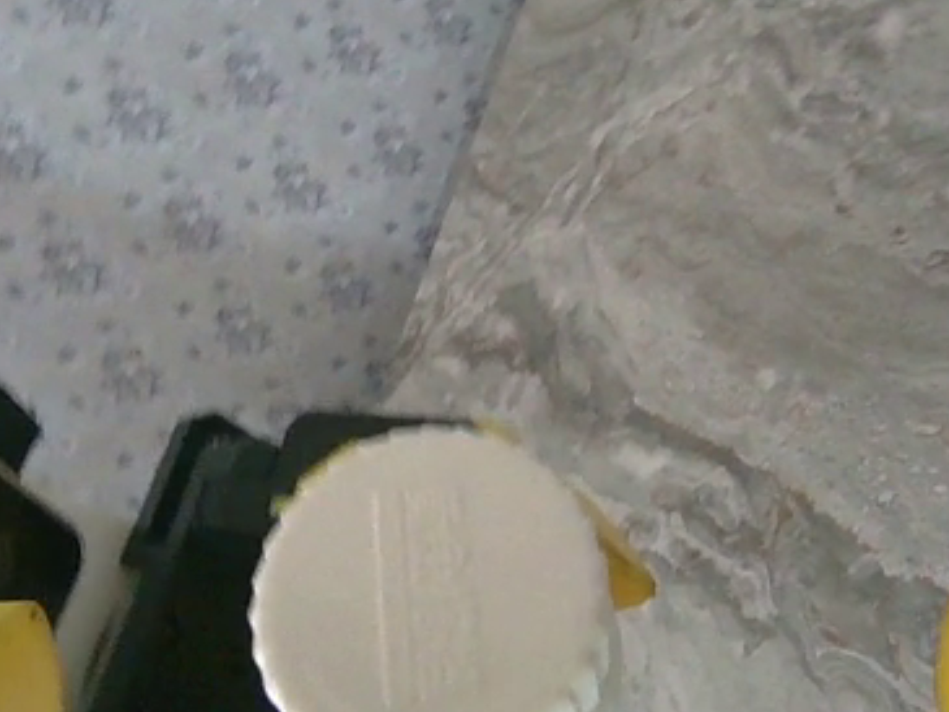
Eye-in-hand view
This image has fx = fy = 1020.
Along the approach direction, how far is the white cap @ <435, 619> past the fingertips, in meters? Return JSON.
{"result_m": 0.015}
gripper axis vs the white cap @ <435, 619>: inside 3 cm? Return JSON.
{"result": true}
